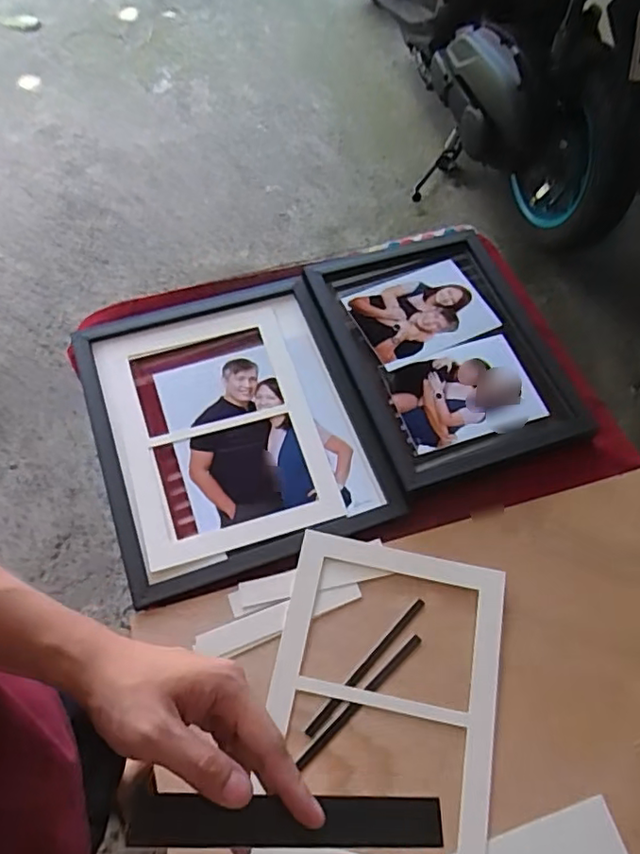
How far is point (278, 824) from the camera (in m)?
0.326
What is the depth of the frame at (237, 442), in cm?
72.4
